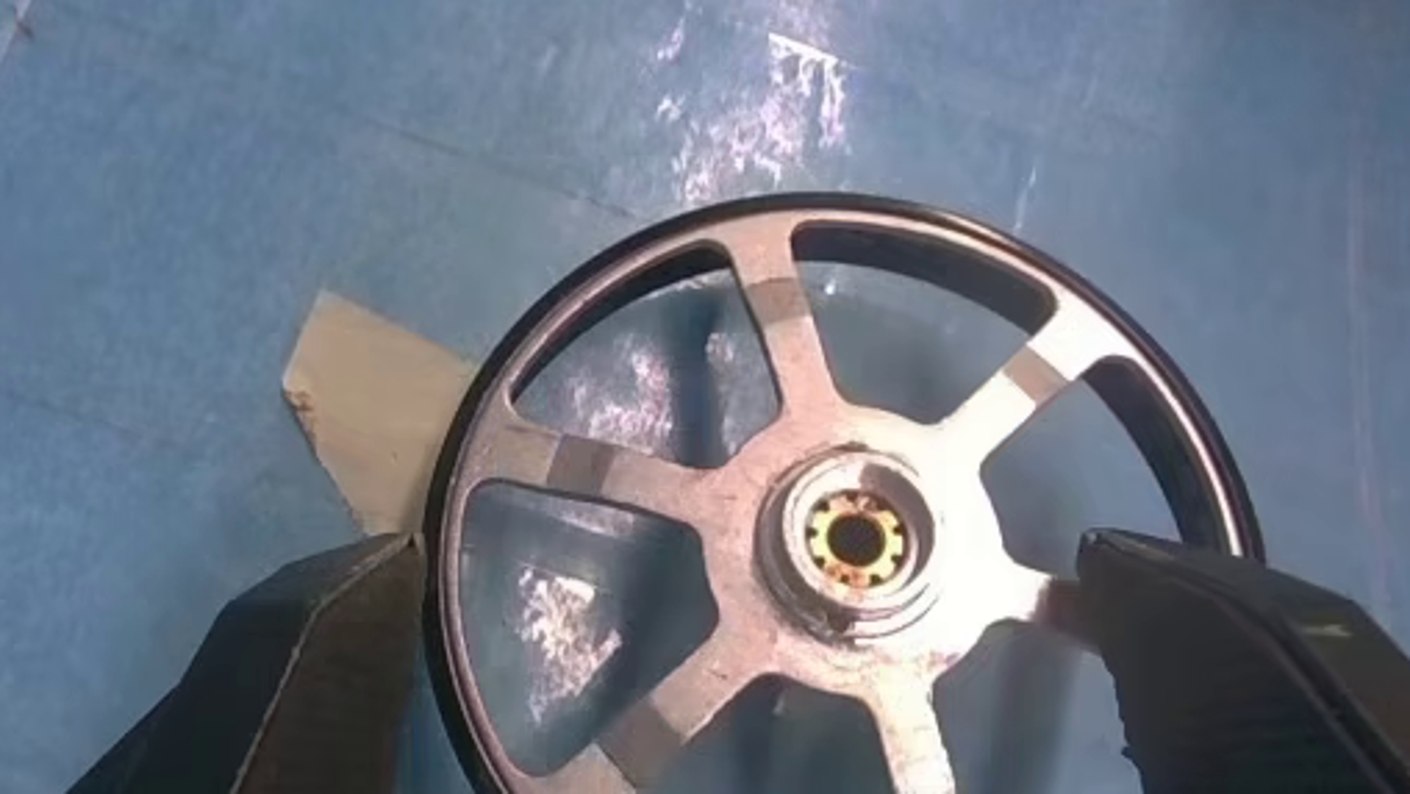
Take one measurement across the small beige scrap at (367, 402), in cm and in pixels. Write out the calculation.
Real size ~ 2.1 cm
Endpoints: (336, 487), (396, 326)
Size in pixels = sqrt((396 - 336)**2 + (487 - 326)**2) = 172 px
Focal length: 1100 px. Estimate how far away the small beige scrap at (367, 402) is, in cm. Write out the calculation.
Distance = focal length * real size / size in pixels = 1100 * 2.1 / 172 = 13.4 cm
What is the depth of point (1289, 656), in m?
0.072
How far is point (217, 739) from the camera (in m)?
0.067
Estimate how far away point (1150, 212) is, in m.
0.155
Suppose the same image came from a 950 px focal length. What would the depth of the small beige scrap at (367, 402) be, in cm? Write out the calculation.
Distance = focal length * real size / size in pixels = 950 * 2.1 / 172 = 11.6 cm
